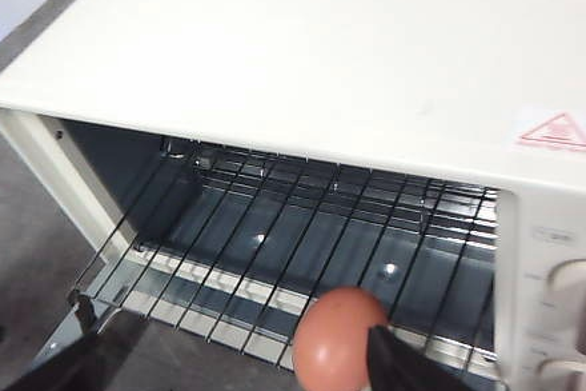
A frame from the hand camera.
- the egg distance from viewpoint: 11 inches.
- jaw tip to the oven distance: 7 inches.
- lateral move to align with the egg: Right 2 inches.
